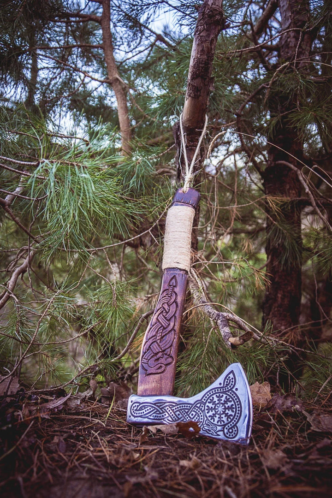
[INFO] deeper object, the wooden axe handle at (167, 315) vs the axe head at (202, 408): the wooden axe handle
[INFO] the wooden axe handle at (167, 315) est. width: 4 cm
[INFO] the viking axe depth value: 56 cm
[INFO] the twine wrapping on handle at (178, 237) width (real): 4 cm
[INFO] physical length of the knotted rope: 13 cm
[INFO] the twine wrapping on handle at (178, 237) longest dimension: 9 cm
